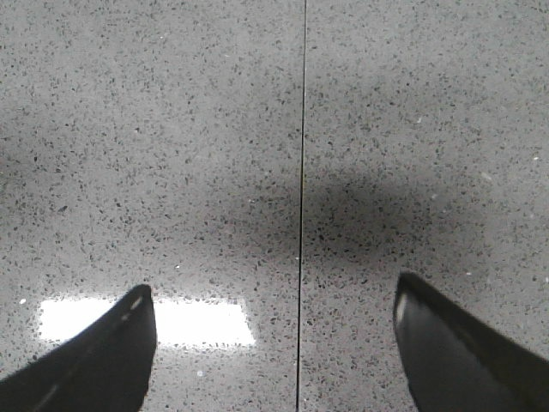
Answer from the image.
Query: Quick one: the spot at pixel [24, 42] or the spot at pixel [114, 310], which is farther out from the camera?
Result: the spot at pixel [24, 42]
Query: I want to know how far the spot at pixel [275, 135] is from the camera.
Result: 0.284 m
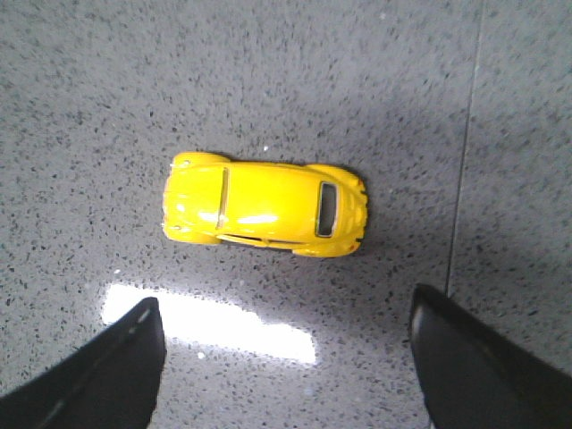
Query: Quick one: the spot at pixel [556, 197] or the spot at pixel [107, 33], which is farther out from the camera?
Result: the spot at pixel [107, 33]
Query: I want to know how far the spot at pixel [30, 146] is from the camera.
Result: 0.257 m
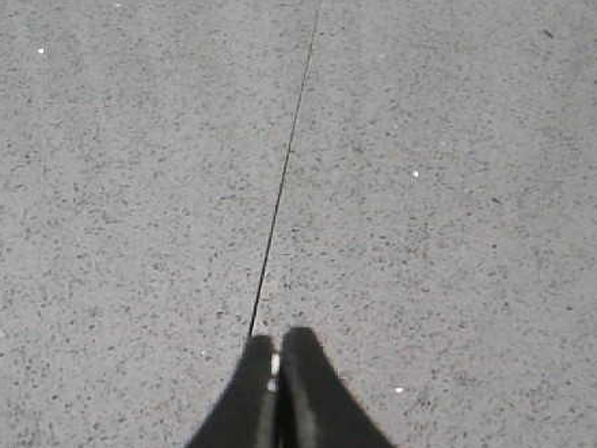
Query: Quick one: the spot at pixel [94, 14] or the spot at pixel [438, 431], which is farther out from the camera?
Result: the spot at pixel [94, 14]
Query: I want to know how far the spot at pixel [489, 18] is from the camera.
Result: 0.503 m
